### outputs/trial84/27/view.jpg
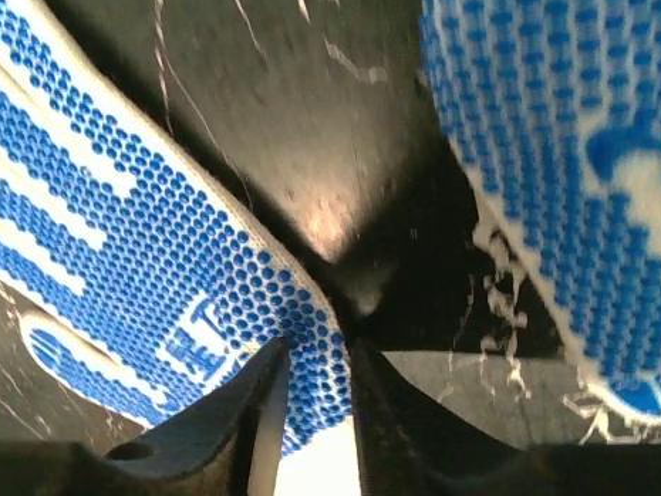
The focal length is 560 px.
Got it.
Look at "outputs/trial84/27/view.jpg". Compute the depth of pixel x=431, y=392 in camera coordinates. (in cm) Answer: ~15.2 cm
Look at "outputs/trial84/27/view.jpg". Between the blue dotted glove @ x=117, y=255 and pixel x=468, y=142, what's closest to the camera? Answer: pixel x=468, y=142
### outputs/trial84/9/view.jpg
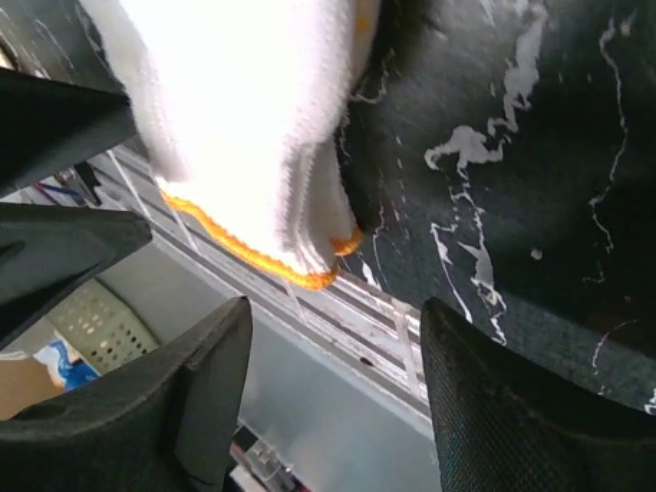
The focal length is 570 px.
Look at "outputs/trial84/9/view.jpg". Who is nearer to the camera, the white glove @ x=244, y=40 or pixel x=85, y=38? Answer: the white glove @ x=244, y=40
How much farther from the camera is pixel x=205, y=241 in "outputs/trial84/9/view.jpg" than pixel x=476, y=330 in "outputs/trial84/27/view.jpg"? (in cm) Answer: 17.5 cm
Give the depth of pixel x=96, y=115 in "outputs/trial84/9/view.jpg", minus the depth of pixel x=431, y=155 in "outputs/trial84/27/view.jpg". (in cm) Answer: 10.1 cm
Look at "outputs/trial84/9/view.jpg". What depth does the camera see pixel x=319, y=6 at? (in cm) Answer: ~9.7 cm
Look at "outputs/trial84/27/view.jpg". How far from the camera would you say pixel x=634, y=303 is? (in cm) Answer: ~10.4 cm
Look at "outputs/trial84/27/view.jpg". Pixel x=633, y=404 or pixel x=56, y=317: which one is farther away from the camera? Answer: pixel x=56, y=317
